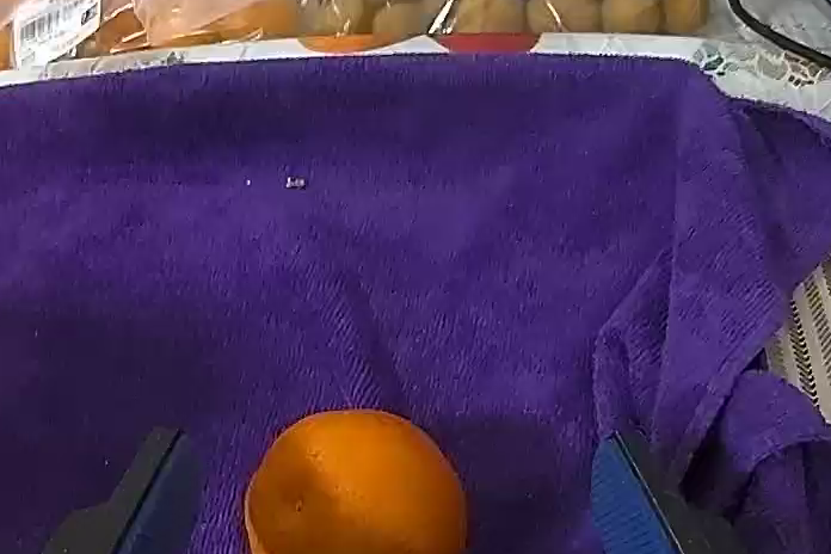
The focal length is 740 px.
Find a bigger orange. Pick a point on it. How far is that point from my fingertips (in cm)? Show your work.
Where the fingertips would meet: pixel (401, 455), depth ≈ 12.9 cm
Bigger orange: pixel (355, 516), depth ≈ 11.9 cm
Forward = object depth - fingertip depth = 11.9 - 12.9 = -1.0 cm
Right of the fingertips ≈ -0.8 cm
Down from the fingertips ≈ 0.8 cm
Distance = sqrt(forward^2 + right^2 + down^2) = sqrt((-1.0)^2 + (-0.8)^2 + 0.8^2) = 1.5 cm
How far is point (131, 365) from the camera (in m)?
0.19
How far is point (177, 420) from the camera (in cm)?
17.6
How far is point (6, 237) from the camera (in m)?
0.23
